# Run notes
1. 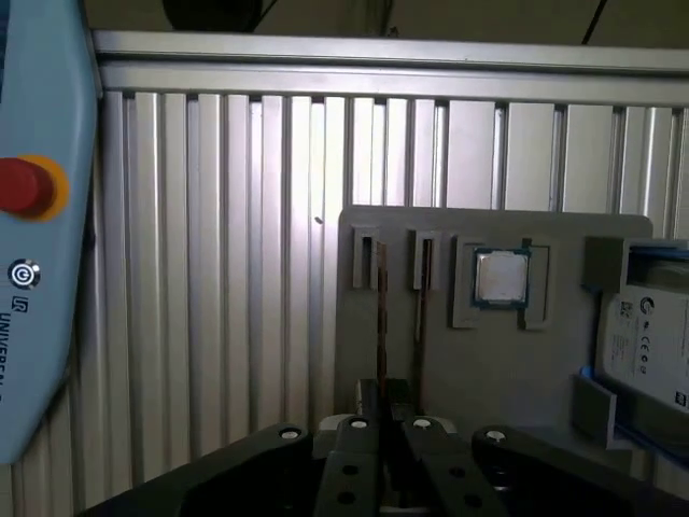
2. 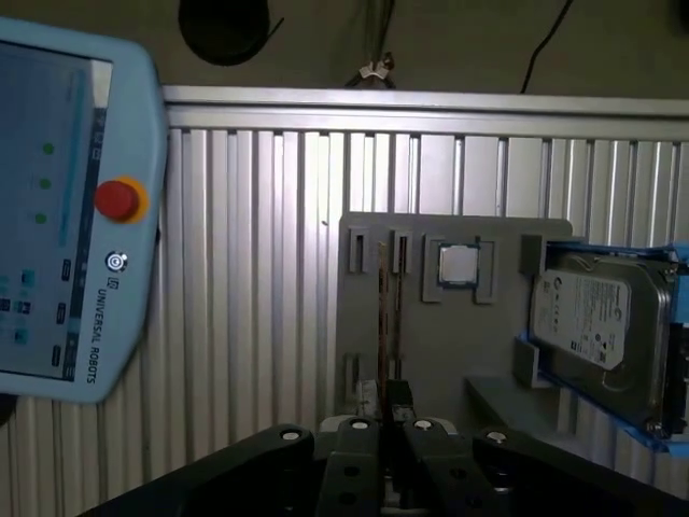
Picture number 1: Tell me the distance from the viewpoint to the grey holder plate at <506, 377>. Approx. 28.1 centimetres
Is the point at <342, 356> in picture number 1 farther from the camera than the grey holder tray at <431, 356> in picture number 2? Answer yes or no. No
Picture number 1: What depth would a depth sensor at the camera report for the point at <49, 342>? Approx. 24.4 centimetres
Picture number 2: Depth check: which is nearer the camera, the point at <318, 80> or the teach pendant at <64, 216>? The teach pendant at <64, 216>
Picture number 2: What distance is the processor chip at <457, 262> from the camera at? Approx. 36.1 centimetres
